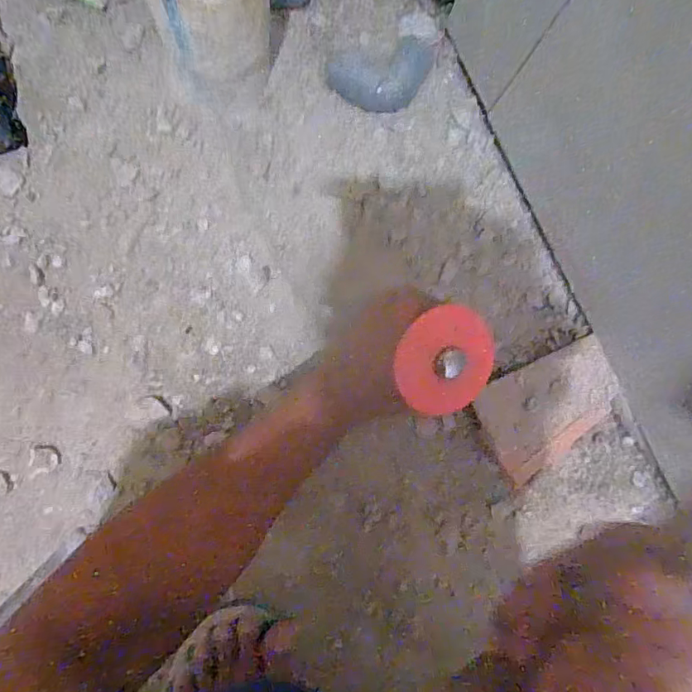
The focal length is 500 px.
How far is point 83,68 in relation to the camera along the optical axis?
488 millimetres

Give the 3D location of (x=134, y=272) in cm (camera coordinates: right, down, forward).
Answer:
(-19.8, -6.9, 47.1)

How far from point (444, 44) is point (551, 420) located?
0.39 metres

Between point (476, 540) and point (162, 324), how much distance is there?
1.168 ft

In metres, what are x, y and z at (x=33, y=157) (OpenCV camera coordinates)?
(-0.295, -0.178, 0.474)

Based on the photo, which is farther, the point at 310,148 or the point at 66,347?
the point at 310,148

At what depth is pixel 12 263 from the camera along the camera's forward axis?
0.46 meters

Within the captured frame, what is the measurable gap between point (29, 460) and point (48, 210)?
0.751 ft

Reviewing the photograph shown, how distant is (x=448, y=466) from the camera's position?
18.89 inches

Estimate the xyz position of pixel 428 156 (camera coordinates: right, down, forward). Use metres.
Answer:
(0.083, -0.192, 0.508)

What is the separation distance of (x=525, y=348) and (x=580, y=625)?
0.26 metres

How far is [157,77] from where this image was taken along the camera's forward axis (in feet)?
1.60

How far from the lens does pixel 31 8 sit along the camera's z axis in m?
0.49

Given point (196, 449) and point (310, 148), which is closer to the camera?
point (196, 449)

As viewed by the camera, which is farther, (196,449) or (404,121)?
(404,121)

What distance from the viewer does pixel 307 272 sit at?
495 millimetres

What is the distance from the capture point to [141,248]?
47.4cm

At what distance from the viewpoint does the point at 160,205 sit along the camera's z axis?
0.48 meters

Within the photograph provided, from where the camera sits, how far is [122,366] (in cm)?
45.9

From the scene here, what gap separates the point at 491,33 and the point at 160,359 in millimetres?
419

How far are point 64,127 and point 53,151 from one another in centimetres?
2.6
